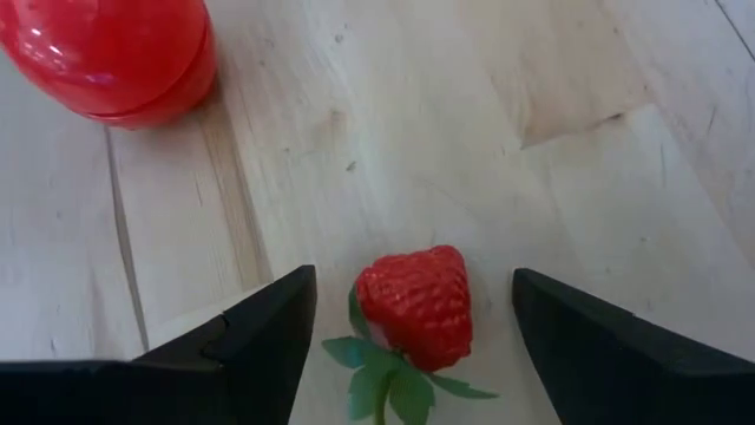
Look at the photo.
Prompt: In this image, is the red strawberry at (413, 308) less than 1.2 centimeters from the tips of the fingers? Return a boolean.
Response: false

